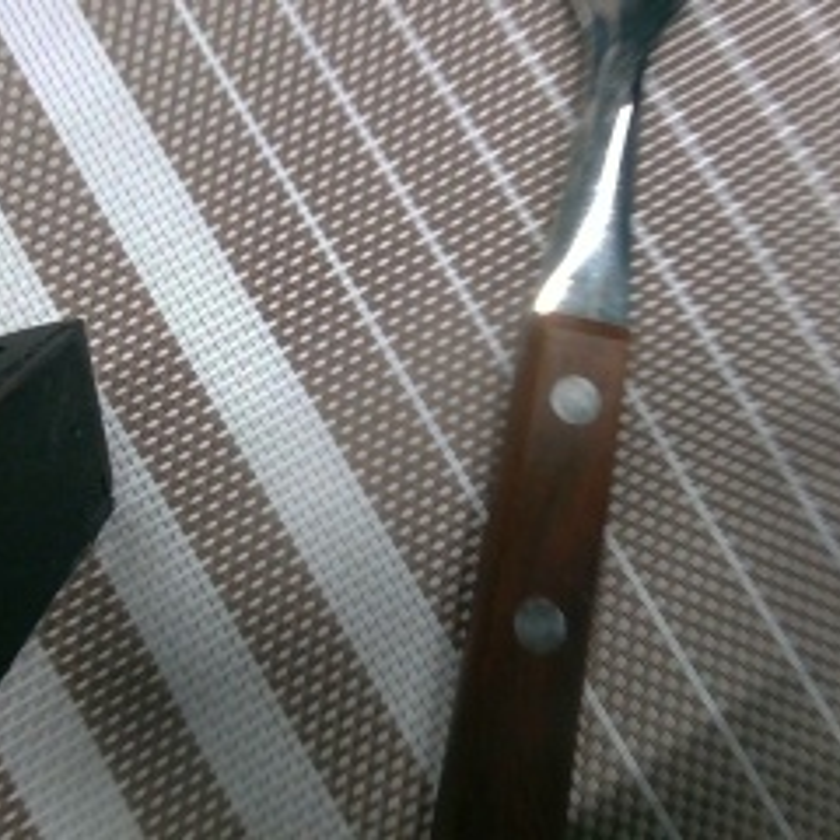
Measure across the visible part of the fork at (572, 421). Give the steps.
True size ~ 1.2 cm
Edges: (507, 413), (618, 428)
Size in the image = sqrt((618 - 507)**2 + (428 - 413)**2) = 112 px
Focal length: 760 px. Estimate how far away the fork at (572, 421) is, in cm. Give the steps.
Distance from the camera = focal length * true size / size in the image = 760 * 1.2 / 112 = 8.1 cm
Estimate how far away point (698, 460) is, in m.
0.100
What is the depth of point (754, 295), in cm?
10.3
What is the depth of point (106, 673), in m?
0.094
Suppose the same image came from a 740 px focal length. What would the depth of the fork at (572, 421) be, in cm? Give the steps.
Distance from the camera = focal length * true size / size in the image = 740 * 1.2 / 112 = 7.9 cm
